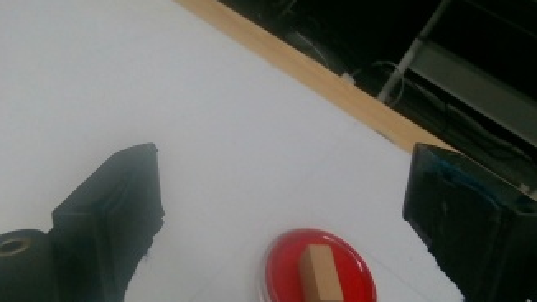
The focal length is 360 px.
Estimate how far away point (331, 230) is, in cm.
28.2
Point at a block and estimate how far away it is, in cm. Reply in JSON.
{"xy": [323, 299], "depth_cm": 20.0}
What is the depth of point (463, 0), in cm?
130.7
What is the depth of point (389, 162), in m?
0.361
